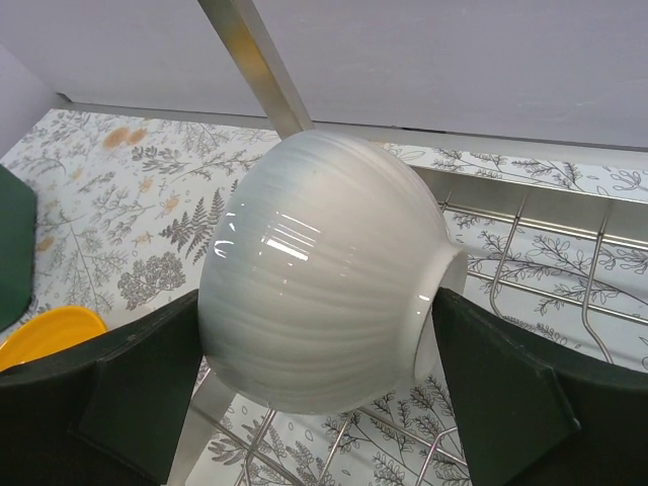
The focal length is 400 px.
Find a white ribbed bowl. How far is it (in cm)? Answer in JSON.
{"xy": [331, 255], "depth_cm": 11.8}
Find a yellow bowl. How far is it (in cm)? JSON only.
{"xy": [62, 328], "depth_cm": 29.4}
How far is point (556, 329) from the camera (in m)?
0.215
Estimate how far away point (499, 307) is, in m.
0.231
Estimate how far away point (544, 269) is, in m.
0.234
